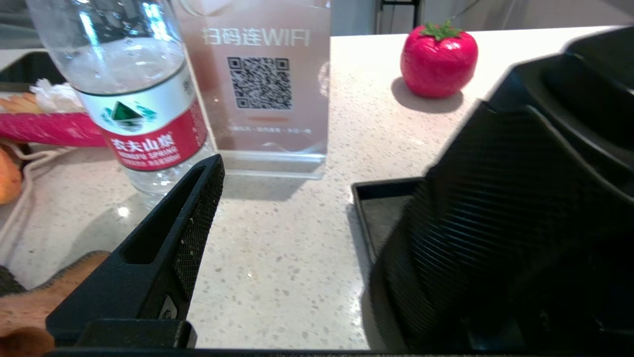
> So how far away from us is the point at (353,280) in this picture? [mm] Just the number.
223
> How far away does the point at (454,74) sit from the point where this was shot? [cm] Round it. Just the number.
34
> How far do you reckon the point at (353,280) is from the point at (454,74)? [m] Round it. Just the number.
0.24
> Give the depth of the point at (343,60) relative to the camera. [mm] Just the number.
434
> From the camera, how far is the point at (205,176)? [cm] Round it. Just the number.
11
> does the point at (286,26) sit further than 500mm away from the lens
no
